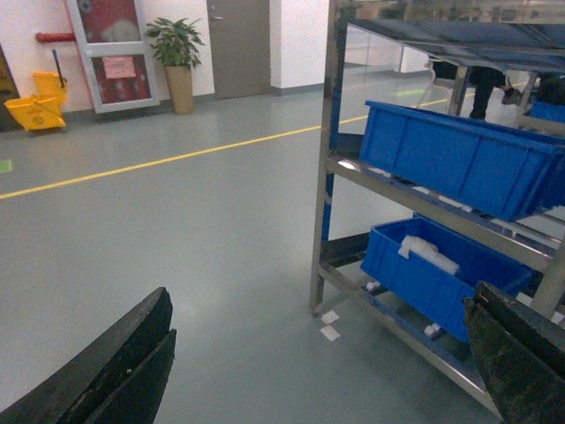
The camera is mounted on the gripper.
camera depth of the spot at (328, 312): 145.4 centimeters
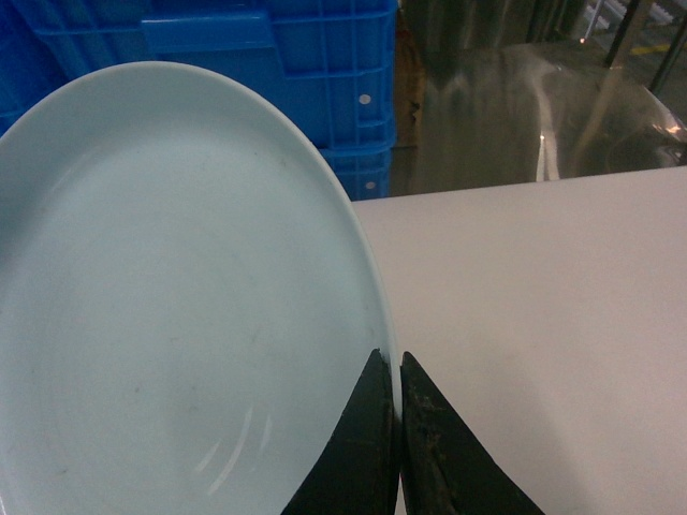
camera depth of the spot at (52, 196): 14.7 centimeters
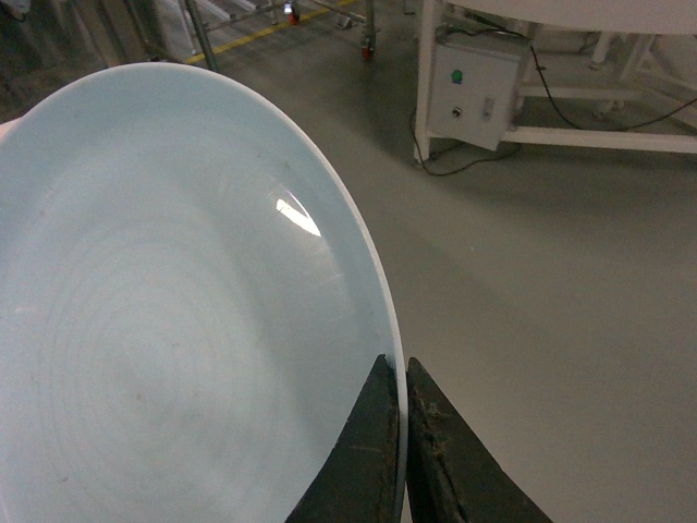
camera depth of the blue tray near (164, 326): 13.1 centimeters
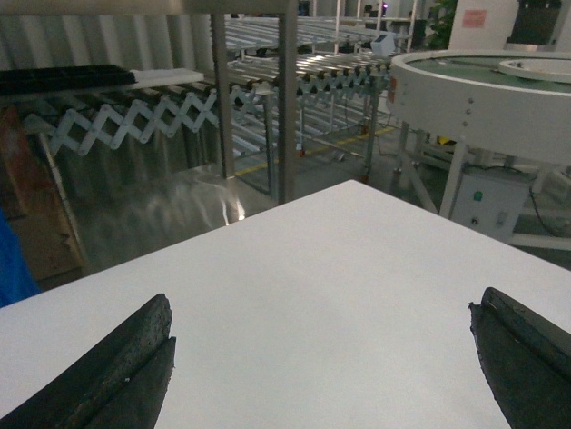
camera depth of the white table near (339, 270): 53.1 centimeters
